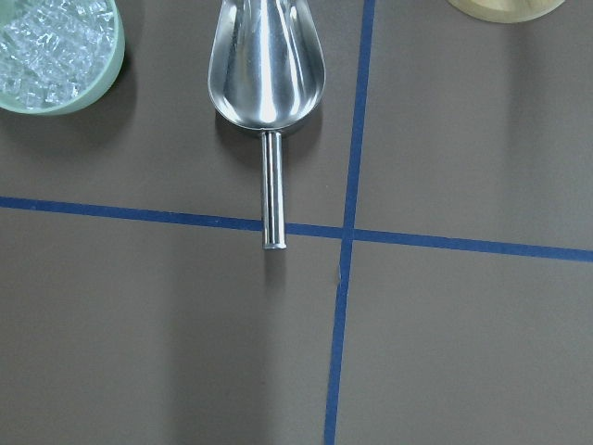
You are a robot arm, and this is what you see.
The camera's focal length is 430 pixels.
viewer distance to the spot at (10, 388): 38.4 cm.
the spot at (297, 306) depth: 38.1 cm.
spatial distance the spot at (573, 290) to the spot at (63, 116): 48.6 cm.
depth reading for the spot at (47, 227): 39.1 cm.
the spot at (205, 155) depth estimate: 39.0 cm.
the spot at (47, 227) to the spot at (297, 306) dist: 23.9 cm.
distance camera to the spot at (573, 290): 37.6 cm.
